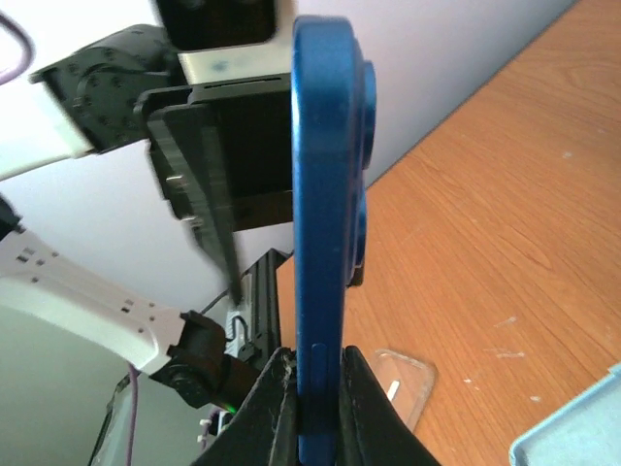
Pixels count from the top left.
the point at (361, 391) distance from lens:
2.7 in
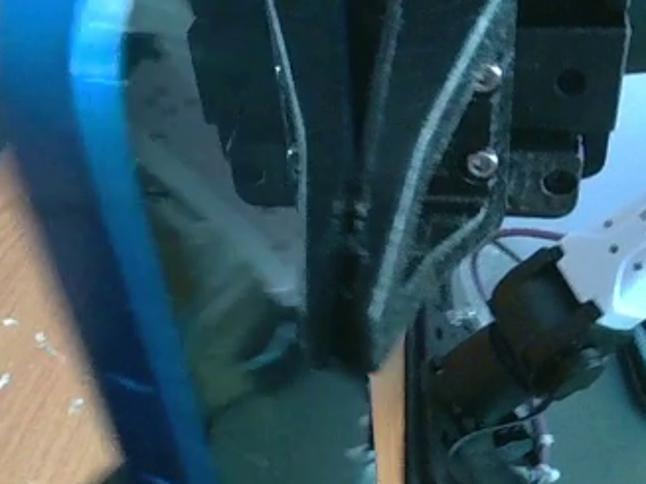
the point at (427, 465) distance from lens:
21.0 in
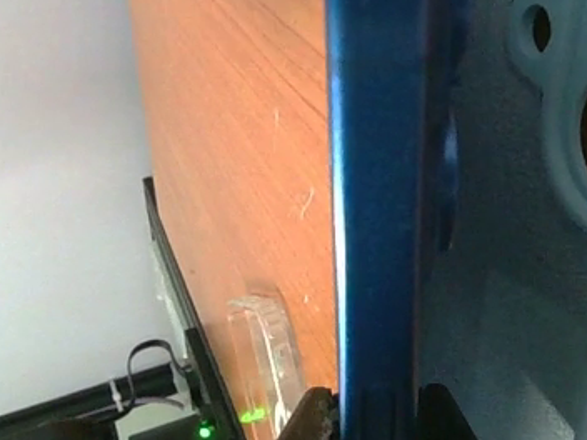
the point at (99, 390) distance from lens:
32.6 in
